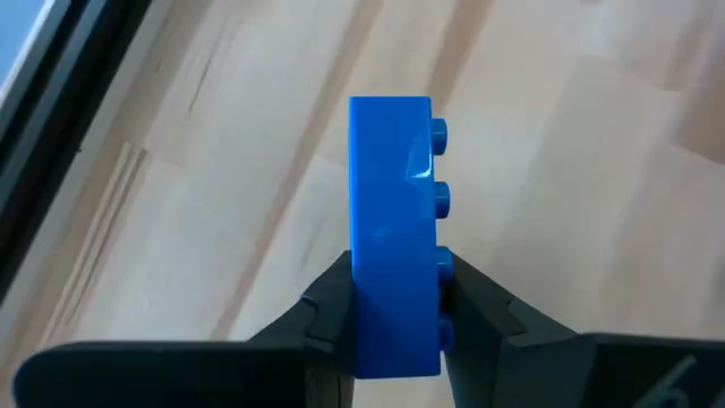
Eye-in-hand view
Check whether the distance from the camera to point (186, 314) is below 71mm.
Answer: No.
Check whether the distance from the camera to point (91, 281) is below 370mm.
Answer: Yes.
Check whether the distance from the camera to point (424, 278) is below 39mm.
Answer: No.
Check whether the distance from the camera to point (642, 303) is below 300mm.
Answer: Yes.
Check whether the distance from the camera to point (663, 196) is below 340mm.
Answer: Yes.
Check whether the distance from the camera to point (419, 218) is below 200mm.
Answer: Yes.
